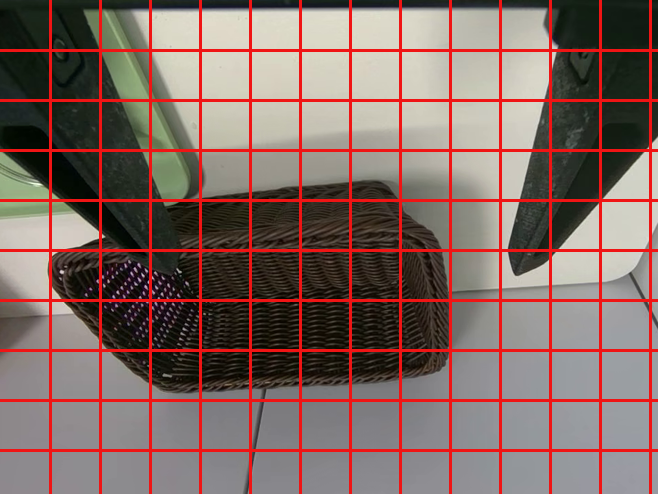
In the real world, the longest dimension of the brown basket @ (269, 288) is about 11.8 inches.
